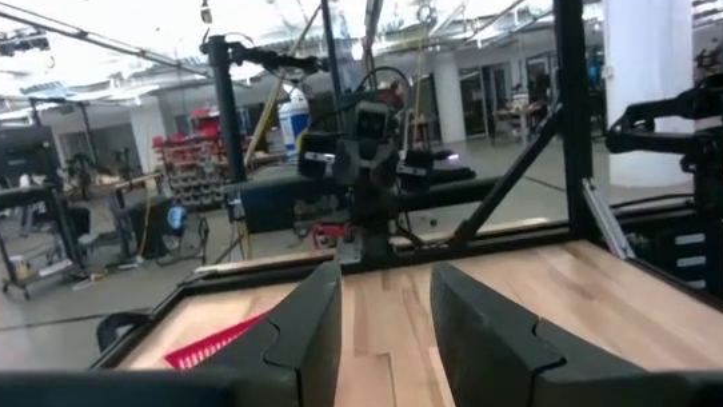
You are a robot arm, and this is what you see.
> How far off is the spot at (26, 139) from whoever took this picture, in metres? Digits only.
3.31
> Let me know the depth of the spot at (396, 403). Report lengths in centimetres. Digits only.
39
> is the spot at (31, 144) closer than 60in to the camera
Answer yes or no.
No
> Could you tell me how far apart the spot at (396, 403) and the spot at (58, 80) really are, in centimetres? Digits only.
476
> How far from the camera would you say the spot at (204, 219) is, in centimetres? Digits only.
366
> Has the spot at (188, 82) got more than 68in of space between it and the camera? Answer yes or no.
Yes
